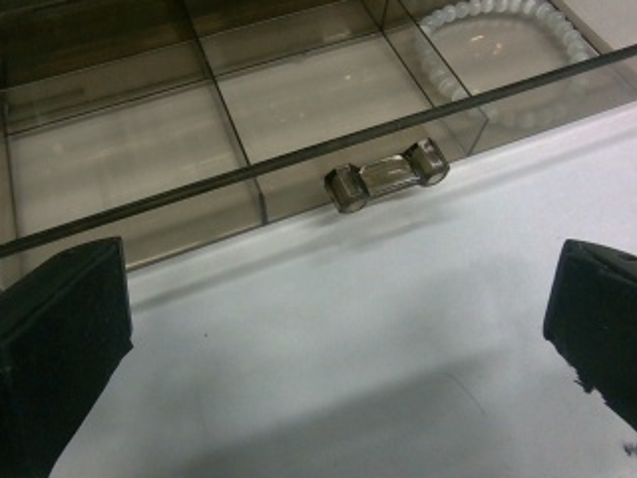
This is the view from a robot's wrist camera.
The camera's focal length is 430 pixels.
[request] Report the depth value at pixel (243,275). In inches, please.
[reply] Roughly 5.0 in
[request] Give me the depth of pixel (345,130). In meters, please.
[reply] Roughly 0.153 m
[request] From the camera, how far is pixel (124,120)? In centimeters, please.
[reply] Roughly 15.3 cm
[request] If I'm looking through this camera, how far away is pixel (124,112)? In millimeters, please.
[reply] Roughly 155 mm
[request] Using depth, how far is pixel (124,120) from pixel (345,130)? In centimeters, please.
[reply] Roughly 8.0 cm
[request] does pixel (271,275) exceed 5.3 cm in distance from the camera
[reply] Yes
